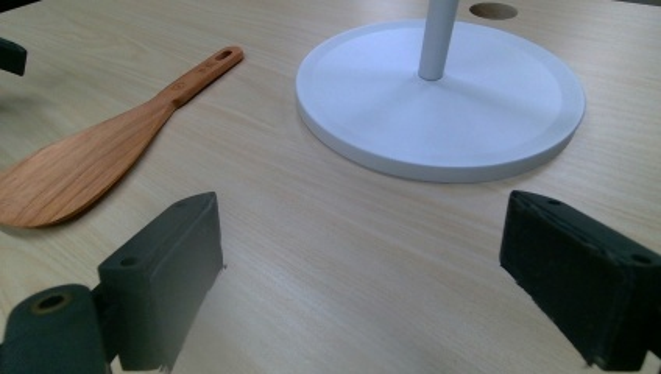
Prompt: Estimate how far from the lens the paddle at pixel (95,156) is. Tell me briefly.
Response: The distance between the lens and the paddle at pixel (95,156) is 21.9 centimeters.

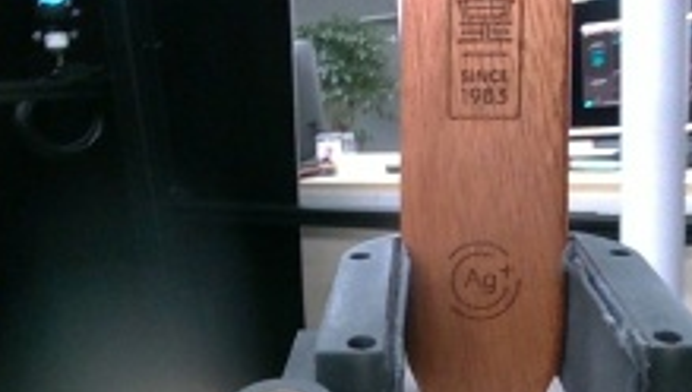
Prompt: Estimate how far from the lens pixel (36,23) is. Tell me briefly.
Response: The distance between the lens and pixel (36,23) is 152.9 centimeters.

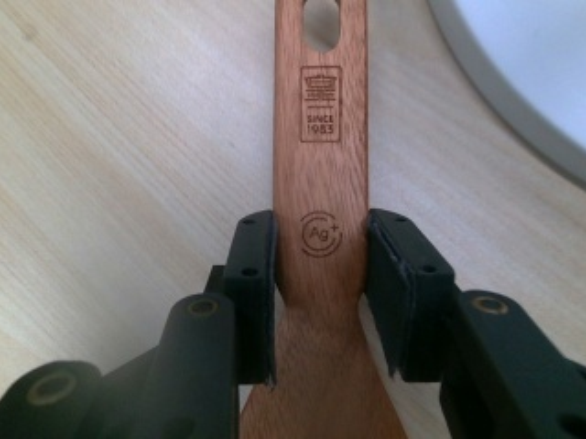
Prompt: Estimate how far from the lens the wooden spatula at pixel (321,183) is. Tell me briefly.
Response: The distance between the lens and the wooden spatula at pixel (321,183) is 9.1 centimeters.

